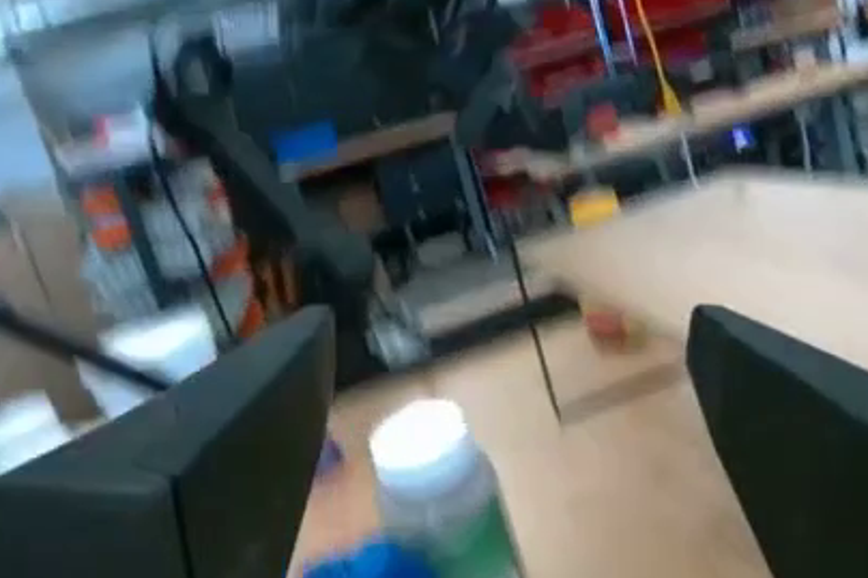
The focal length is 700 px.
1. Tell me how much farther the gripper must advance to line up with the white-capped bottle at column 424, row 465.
0.166 meters in the pointing direction.
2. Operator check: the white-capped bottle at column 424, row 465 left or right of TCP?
My answer: left.
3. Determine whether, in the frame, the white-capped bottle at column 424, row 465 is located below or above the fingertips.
In the frame, the white-capped bottle at column 424, row 465 is below the fingertips.
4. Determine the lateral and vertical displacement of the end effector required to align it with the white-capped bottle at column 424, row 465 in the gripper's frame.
Shift 0.020 meters to the left and 0.169 meters down.
